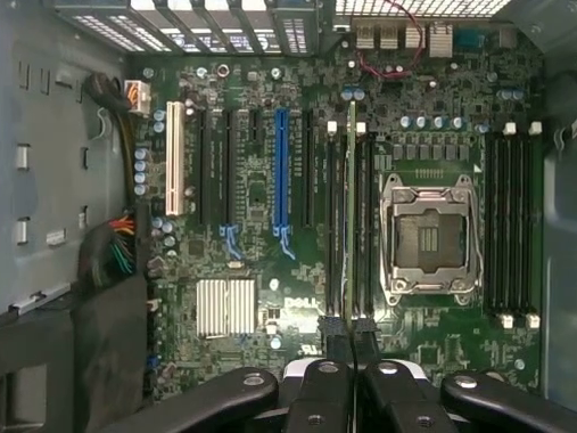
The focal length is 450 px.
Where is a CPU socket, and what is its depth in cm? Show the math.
Position in the image: (429, 242)
Edges: (430, 187), (430, 294)
Apparent size = 294 - 187 = 107 px
Real size: about 8.4 cm
Distance from the camera = focal length * real size / apparent size = 450 * 8.4 / 107 = 35.3 cm
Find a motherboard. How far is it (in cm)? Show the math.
Position in the image: (315, 188)
Edges: (154, 217), (541, 208)
Apparent size = sqrt((541 - 154)^2 + (217 - 208)^2) = 387 px
Real size: about 30.5 cm
Distance from the camera = focal length * real size / apparent size = 450 * 30.5 / 387 = 35.5 cm
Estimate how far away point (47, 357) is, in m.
0.225
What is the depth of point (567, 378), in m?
0.320
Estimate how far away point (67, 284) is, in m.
0.268
